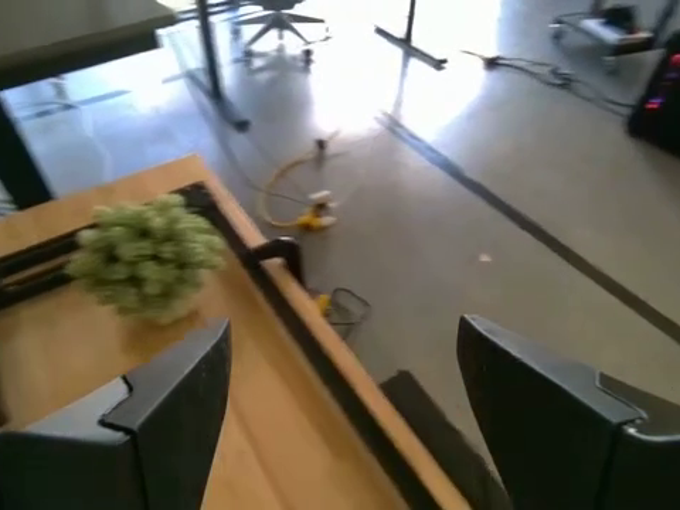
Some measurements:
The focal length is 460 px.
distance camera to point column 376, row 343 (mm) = 1554
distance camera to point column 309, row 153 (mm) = 2295
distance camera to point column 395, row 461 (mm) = 433
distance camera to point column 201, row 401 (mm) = 82
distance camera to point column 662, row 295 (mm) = 1728
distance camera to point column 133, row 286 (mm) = 448
